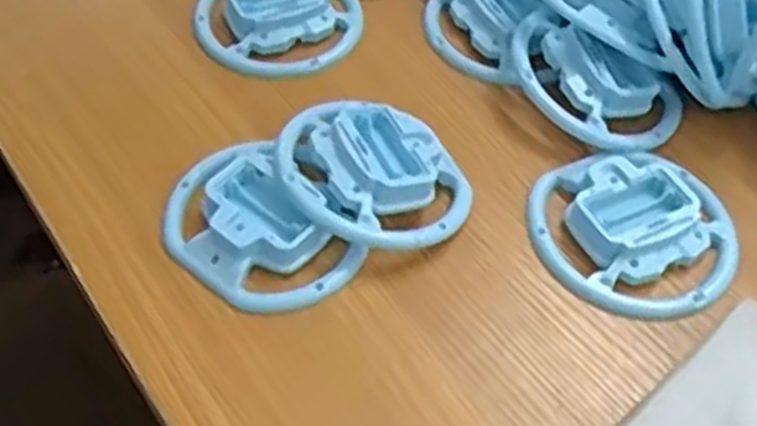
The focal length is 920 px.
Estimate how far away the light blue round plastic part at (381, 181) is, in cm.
48.1
